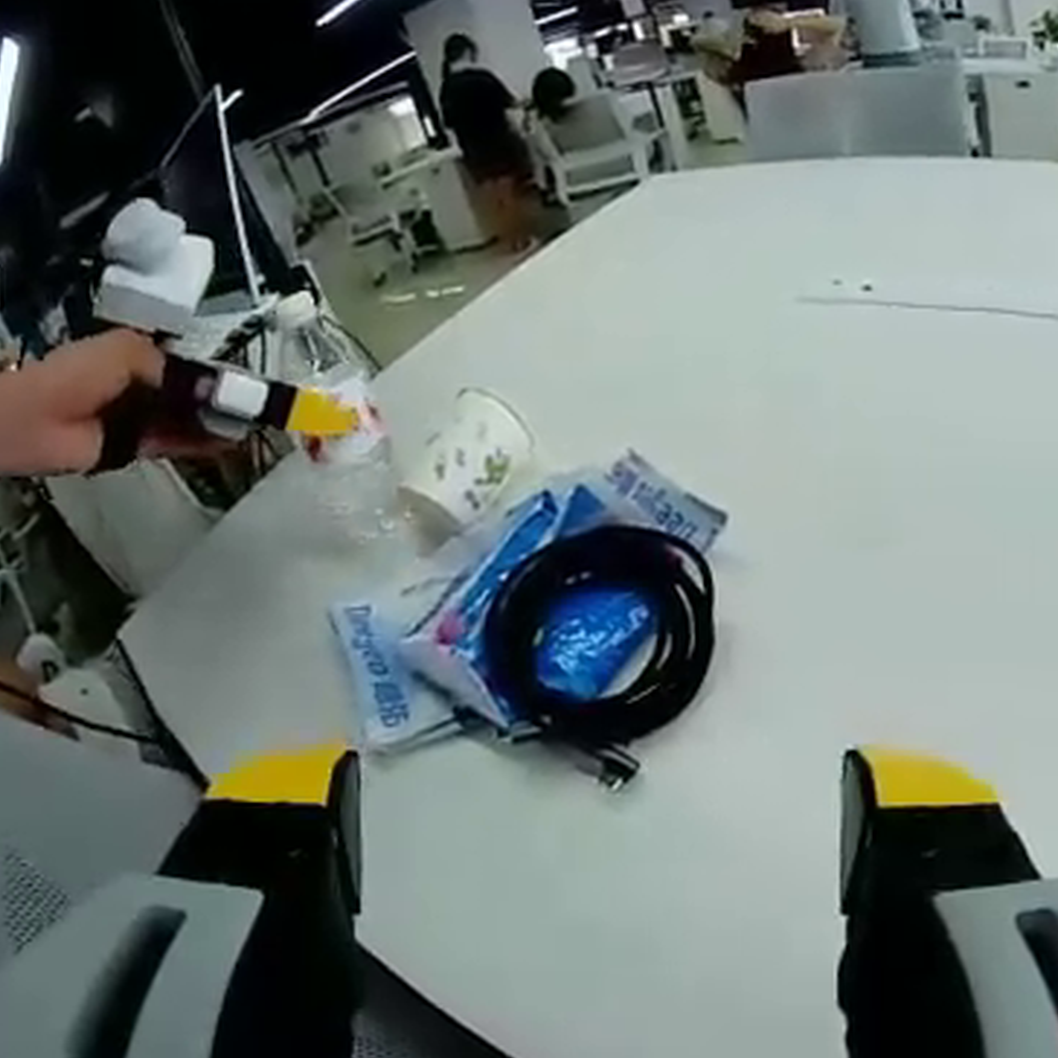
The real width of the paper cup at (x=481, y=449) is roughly 5.9 cm.
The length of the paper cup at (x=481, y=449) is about 9.1 cm.
